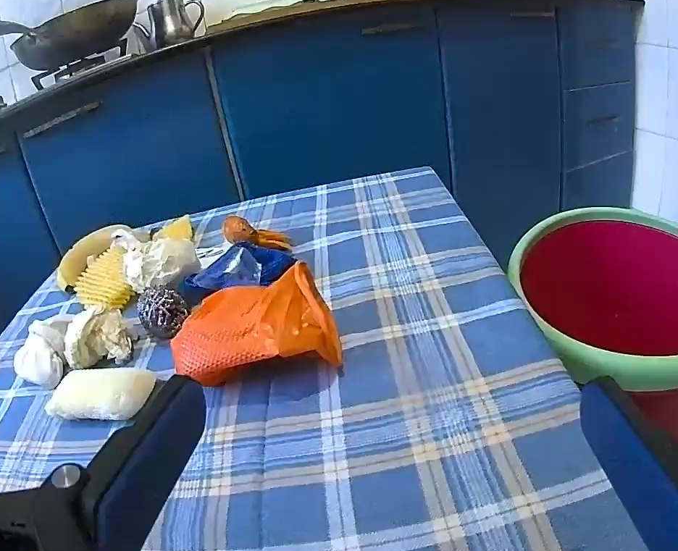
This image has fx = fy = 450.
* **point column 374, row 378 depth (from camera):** 27.4 cm
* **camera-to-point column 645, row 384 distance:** 23.3 cm
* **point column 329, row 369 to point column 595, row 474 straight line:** 17.6 cm
